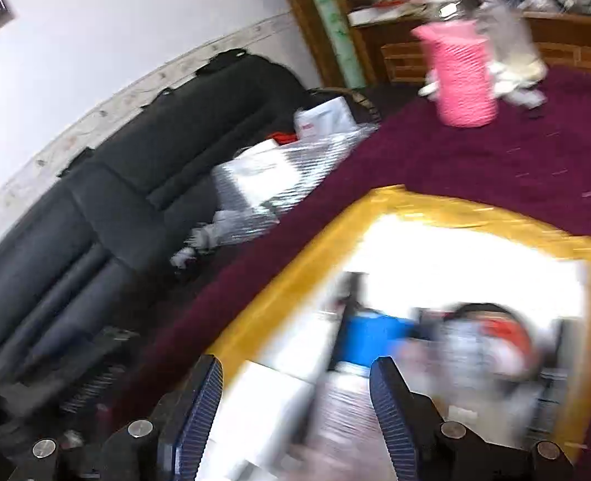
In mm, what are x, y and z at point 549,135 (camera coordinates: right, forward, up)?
(306, 318, 139)

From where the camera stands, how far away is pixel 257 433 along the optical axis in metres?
0.170

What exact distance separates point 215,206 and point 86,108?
623mm

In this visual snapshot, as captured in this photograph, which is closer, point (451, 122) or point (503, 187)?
point (503, 187)

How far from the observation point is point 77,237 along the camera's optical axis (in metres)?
0.843

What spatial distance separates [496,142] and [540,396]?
0.308 metres

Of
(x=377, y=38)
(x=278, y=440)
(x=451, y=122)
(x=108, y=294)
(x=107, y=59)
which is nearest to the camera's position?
(x=278, y=440)

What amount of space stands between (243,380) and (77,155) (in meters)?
1.080

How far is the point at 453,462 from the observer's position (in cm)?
5.8

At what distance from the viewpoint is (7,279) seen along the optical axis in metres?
0.706

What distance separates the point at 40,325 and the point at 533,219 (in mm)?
1095

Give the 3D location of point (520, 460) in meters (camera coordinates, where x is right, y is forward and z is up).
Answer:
(0.056, 0.057, -0.052)

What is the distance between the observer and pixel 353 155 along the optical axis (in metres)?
0.416

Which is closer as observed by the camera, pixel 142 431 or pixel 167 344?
pixel 142 431

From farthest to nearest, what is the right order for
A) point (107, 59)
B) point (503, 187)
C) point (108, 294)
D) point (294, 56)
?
1. point (294, 56)
2. point (107, 59)
3. point (108, 294)
4. point (503, 187)

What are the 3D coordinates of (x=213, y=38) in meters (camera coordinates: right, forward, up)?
(-0.358, 1.304, 0.912)

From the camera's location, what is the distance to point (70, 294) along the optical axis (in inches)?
32.21

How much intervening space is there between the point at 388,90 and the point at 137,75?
973 mm

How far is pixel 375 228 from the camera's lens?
25.1 cm

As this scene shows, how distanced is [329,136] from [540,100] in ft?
2.213

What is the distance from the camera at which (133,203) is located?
949 mm

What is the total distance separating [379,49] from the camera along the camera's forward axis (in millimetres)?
1216

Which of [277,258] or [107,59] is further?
[107,59]
